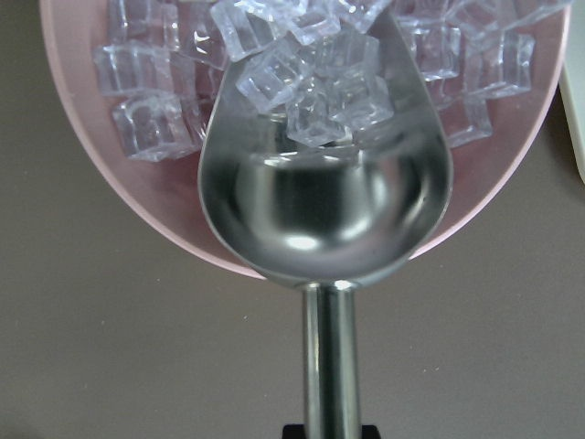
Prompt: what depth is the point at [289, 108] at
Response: 6.3 in

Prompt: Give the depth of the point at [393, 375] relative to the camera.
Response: 10.2 in

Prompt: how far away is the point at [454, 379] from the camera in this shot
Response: 10.3 in

